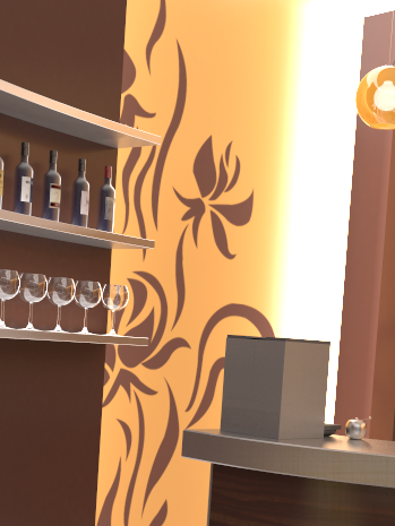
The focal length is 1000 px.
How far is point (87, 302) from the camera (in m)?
4.17
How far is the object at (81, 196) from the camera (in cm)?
414.1
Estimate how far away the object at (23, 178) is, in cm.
386.2
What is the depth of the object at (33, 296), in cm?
395.5
